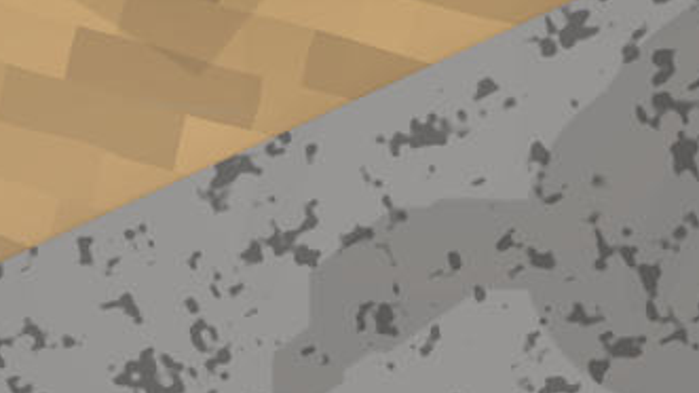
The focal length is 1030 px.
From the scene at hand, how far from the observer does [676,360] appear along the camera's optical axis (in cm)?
22.2

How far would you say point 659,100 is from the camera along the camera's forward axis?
21.8cm

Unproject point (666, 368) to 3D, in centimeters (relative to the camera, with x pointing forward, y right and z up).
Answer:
(22.3, 6.8, -3.7)

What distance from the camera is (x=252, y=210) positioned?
221mm

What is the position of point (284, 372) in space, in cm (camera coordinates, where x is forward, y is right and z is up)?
(22.3, -1.4, -3.8)

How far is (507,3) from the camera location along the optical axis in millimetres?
219

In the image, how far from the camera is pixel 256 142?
0.727 ft

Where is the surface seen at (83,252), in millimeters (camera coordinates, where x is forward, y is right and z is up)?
(222, -57, -12)

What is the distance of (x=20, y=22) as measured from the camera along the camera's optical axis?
22.0 centimetres

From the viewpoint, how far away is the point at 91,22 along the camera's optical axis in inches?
8.66

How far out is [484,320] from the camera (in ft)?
0.728

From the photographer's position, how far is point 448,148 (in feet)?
0.719
